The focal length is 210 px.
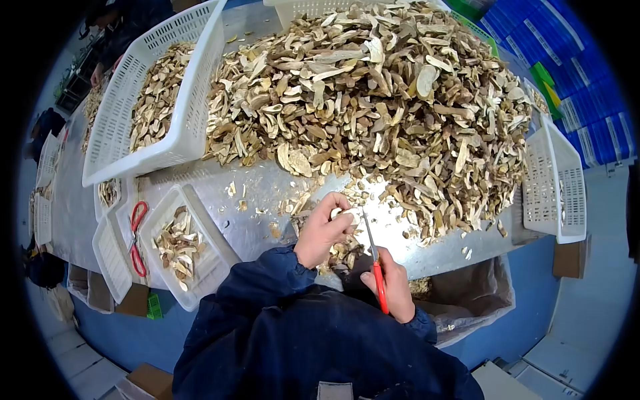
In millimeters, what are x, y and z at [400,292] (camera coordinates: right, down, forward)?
(118, 136, 315)

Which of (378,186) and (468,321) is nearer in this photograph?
(378,186)

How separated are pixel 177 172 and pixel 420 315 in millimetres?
650

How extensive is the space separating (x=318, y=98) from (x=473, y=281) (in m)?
0.91

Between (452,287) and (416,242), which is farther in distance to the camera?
(452,287)

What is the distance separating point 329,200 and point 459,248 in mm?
385

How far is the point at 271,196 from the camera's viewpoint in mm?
432

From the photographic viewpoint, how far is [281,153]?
1.356 feet

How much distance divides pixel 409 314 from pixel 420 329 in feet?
0.13

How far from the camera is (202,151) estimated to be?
0.41m

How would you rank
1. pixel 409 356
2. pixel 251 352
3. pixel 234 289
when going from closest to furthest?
pixel 251 352 < pixel 409 356 < pixel 234 289

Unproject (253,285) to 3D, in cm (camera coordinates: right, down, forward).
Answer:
(-13.2, 12.6, 31.9)

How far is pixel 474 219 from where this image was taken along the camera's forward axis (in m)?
0.44

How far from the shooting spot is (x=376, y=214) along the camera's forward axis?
0.44 meters

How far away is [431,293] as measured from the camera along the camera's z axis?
1020 mm

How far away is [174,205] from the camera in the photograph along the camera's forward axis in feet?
1.33

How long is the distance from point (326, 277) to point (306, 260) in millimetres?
154

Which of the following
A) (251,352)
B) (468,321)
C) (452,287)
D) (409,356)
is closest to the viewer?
(251,352)

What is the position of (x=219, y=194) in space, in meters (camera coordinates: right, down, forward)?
(-0.258, -0.040, 0.423)

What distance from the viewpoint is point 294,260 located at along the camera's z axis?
0.29 metres

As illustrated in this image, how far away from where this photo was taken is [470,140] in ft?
1.06

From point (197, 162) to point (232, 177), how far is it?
0.383 ft

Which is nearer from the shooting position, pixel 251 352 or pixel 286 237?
pixel 251 352
